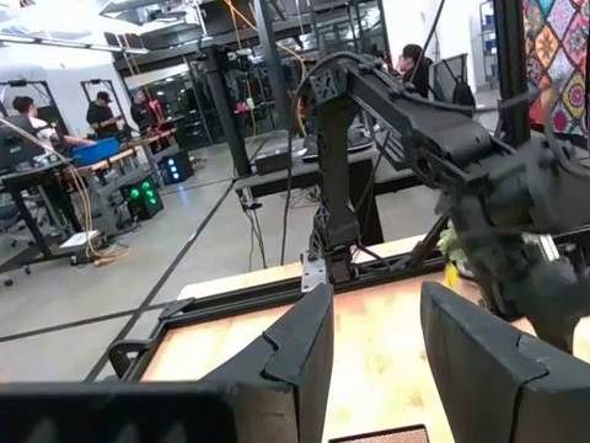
Operator: Between the surface at (x=535, y=388) and the surface at (x=121, y=323), what's closest to the camera? Answer in a sentence.
Robot: The surface at (x=535, y=388) is nearer the lens.
Operator: Say the depth of the surface at (x=122, y=52). A rough figure will do. Answer in a sentence.
Robot: I'd estimate 5.3 m.
Operator: In this picture, how far from the camera is the surface at (x=541, y=155)? A rough figure will do. Answer in a sentence.
Robot: That's 0.3 m.
Operator: Range to the surface at (x=358, y=195)? A rough figure will do. Tell me briefly.
Robot: Depth: 1.2 m.
Operator: Is the surface at (x=114, y=44) nearer to the camera than the surface at (x=78, y=219), or the other way round? Tell me briefly.
Robot: The surface at (x=78, y=219), it seems.
Operator: how far between the surface at (x=358, y=195) and the surface at (x=121, y=323)
A rough figure will do. Answer in a sentence.
Robot: It comes to 2.2 m.
